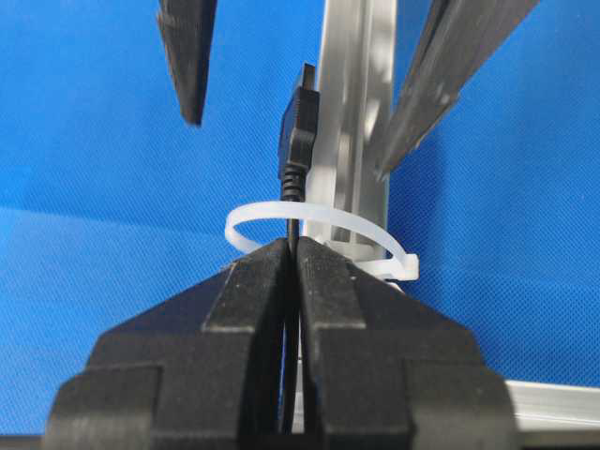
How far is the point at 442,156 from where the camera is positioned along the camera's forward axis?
0.252 m

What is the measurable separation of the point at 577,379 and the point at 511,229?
0.197 feet

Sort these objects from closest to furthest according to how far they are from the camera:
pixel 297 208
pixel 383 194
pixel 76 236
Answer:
pixel 297 208 < pixel 383 194 < pixel 76 236

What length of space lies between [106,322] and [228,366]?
165mm

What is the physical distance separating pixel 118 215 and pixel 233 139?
57 mm

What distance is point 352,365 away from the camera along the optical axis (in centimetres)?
7.6

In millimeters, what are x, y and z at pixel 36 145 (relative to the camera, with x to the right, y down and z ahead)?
(-111, -37, 259)

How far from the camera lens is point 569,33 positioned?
0.904ft

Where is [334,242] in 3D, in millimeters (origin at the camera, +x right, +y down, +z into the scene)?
(13, 3, 202)

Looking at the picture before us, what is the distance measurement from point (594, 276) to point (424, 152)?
0.081 metres

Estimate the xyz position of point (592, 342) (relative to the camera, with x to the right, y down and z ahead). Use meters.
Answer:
(0.107, 0.039, 0.220)

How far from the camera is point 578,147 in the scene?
0.252m

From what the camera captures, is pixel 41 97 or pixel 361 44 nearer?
pixel 361 44

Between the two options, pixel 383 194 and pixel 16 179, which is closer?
pixel 383 194

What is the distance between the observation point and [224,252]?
0.237m

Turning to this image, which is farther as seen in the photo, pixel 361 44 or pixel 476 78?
pixel 476 78

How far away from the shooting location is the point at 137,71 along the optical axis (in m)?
0.273

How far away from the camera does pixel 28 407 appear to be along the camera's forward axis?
0.708 feet

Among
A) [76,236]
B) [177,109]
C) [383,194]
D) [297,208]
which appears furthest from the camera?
[177,109]

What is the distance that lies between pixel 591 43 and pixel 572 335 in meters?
0.136

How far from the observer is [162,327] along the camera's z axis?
0.086 meters

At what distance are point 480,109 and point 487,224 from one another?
0.054 m

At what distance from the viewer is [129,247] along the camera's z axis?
23.9 cm
